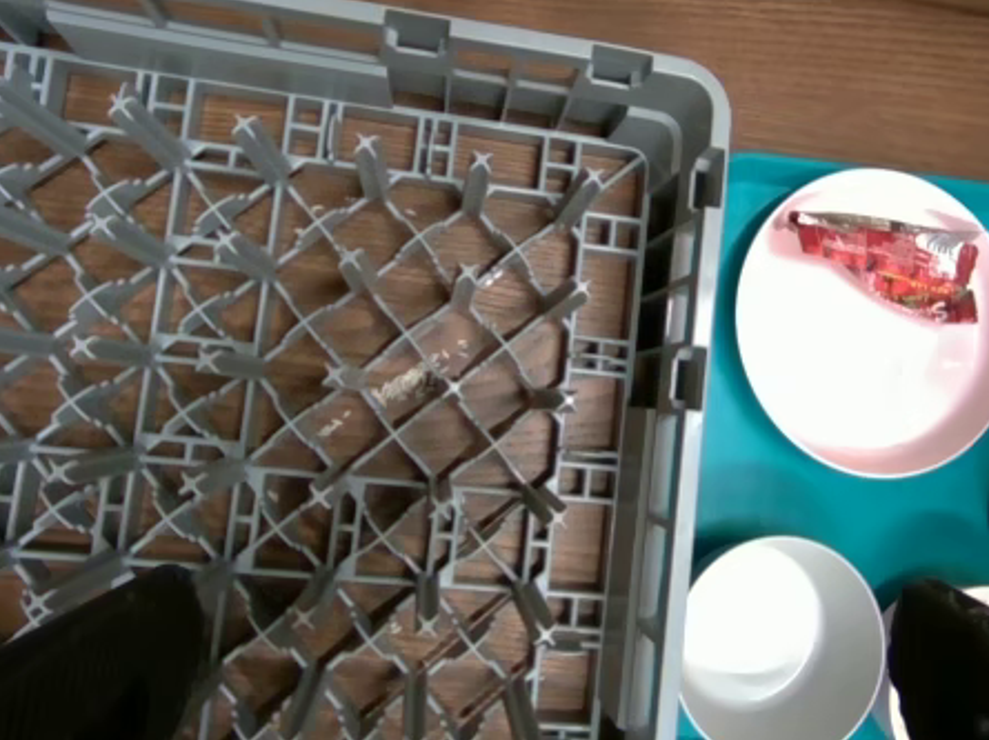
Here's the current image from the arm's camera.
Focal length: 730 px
**A vertical line starts at the photo's centre and slides sideways. To cross the red wrapper before reaching a side edge, which way should it slide, right or left?**
right

**Because of the red wrapper, which side of the frame is the safe lane, left or right?**
left

